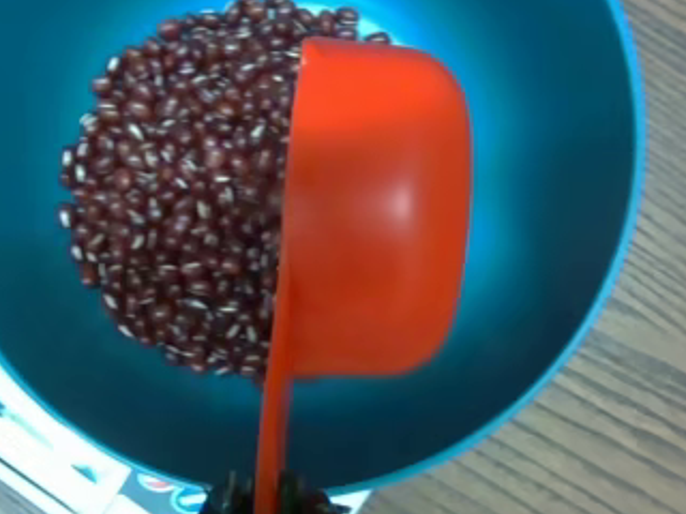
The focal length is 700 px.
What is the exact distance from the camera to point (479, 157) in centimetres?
22.0

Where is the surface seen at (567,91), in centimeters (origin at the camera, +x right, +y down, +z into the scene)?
(5.6, -4.2, 18.1)

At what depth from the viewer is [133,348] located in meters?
0.201

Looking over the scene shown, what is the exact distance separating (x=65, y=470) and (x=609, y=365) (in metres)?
0.201

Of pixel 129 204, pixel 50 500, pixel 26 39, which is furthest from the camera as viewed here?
pixel 50 500

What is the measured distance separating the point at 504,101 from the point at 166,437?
133mm

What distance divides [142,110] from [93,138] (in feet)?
0.056

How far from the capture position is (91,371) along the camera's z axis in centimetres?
18.0

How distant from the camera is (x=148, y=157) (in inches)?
8.05

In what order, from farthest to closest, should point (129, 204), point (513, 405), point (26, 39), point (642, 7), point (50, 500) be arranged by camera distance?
point (642, 7) > point (50, 500) > point (129, 204) > point (26, 39) > point (513, 405)

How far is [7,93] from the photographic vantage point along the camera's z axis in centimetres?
18.1

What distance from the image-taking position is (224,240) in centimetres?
20.1

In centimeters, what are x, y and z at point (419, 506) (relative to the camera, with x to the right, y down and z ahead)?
(2.8, 9.2, 25.8)

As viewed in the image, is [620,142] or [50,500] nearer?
[620,142]

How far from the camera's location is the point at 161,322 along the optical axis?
0.664 ft

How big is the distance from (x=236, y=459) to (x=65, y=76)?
0.401 ft

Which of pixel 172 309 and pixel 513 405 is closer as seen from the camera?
pixel 513 405

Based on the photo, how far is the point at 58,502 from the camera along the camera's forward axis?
0.792ft

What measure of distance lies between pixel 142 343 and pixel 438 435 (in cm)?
9.2

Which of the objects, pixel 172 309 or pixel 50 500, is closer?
pixel 172 309

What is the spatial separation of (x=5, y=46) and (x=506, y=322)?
150mm

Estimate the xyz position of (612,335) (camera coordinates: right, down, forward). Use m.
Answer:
(0.098, 0.029, 0.262)

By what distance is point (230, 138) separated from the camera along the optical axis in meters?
0.206
